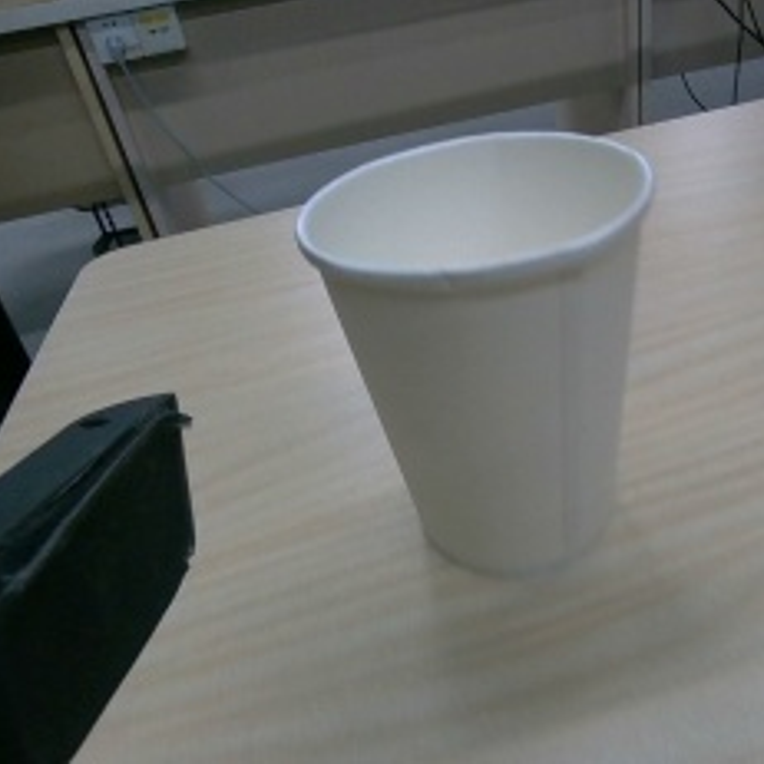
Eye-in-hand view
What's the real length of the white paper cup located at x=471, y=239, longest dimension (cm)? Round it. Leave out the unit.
11
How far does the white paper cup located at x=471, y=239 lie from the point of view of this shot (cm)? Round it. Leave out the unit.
19
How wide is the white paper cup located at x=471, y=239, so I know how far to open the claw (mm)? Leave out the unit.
60
